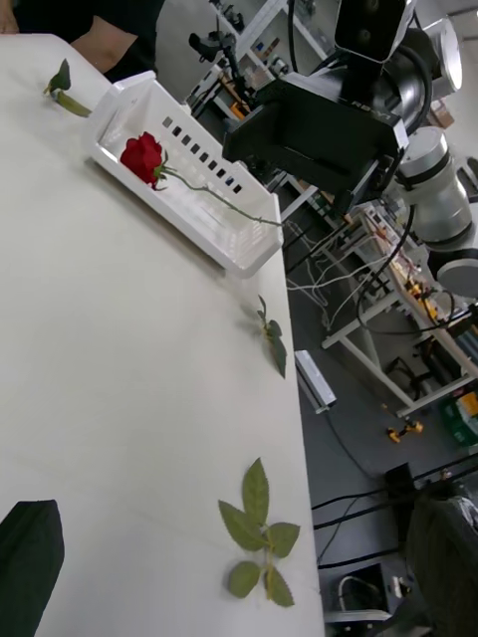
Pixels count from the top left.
**Question:** Width of the red flower please.
A) 10.0cm
B) 5.8cm
C) 1.9cm
D) 3.3cm
**Answer:** B

**Question:** Could you work out the distance between the small leaf sprig at pixel (249, 530) and the stem at pixel (166, 171)?
A) 56.2cm
B) 28.9cm
C) 14.8cm
**Answer:** A

**Question:** How far away from the viewer does the red flower sit?
A) 40.5cm
B) 61.4cm
C) 26.7cm
**Answer:** B

**Question:** Longest visible extent of the broad leaf at pixel (254, 485)?
A) 7.0cm
B) 13.8cm
**Answer:** A

**Question:** dist the red flower at pixel (143, 155) to the broad leaf at pixel (254, 485)?
A) 29.0cm
B) 50.9cm
**Answer:** B

